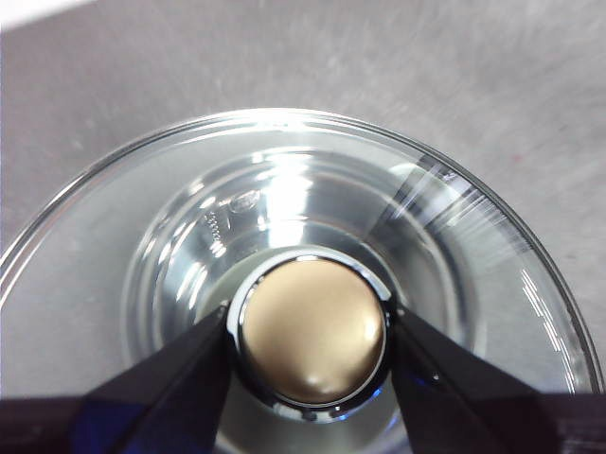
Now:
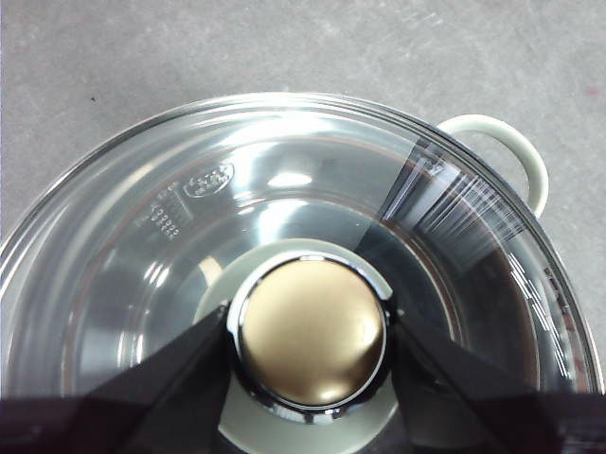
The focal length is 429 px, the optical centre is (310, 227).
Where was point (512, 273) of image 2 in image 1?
[427, 243]
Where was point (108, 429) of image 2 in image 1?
on the gripper
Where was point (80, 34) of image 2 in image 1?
[147, 107]
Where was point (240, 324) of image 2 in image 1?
moved
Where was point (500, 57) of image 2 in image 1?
[448, 132]
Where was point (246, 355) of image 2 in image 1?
moved
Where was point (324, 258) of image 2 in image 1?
moved
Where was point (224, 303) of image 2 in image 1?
moved
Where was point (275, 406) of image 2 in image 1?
moved
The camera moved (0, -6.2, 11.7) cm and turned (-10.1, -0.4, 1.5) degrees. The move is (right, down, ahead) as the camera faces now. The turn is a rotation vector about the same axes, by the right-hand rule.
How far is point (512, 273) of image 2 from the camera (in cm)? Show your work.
Same point in image 1: (427, 243)
Lens distortion: small
With the camera's turn undone = (427, 243) rotated by (10.1, 0.4, -1.5) degrees = (431, 164)
Parallax in y = 164 - 273 = -109 px
Pixels from centre = 164 - 227 = -63 px
Depth = (focal length · move down - pixels from centre · move ahead) / parallax = (429 · (-6.2) - (-63) · 11.7) / (-109) = (-2659.8 - (-737.1)) / (-109) = -1922.7 / (-109) = 17.6 cm
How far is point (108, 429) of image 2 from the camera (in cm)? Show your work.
Same point in image 1: it moves with the camera, so can't triangulate
Depth by eye ≈ 6.1 cm
